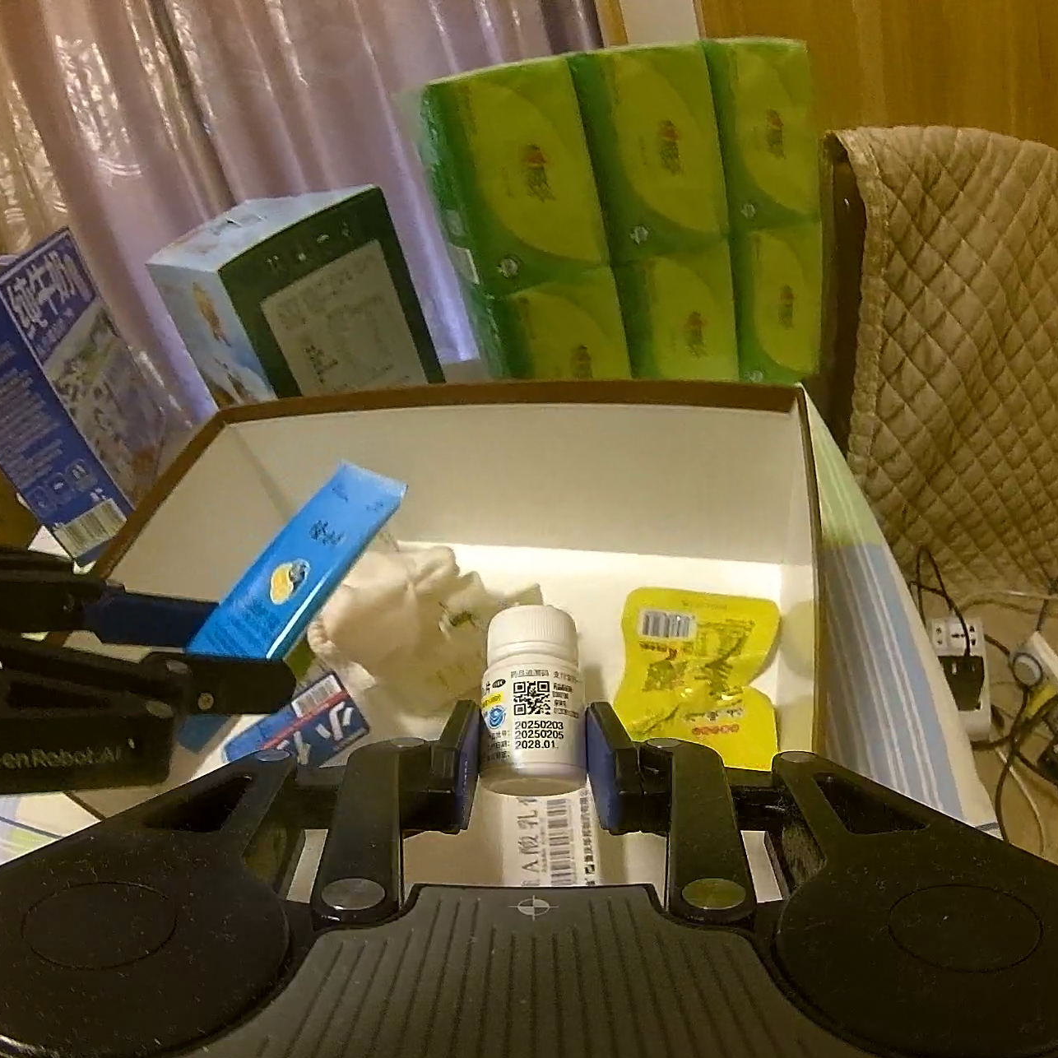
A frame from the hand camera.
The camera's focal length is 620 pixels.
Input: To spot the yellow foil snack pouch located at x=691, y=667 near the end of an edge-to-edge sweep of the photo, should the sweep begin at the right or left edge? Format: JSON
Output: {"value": "left"}
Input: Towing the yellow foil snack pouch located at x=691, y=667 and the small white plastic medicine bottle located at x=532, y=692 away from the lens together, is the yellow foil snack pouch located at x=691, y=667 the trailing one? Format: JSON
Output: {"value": "no"}
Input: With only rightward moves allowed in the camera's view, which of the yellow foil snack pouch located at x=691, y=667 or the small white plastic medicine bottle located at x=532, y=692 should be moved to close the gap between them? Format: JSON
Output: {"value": "the small white plastic medicine bottle"}
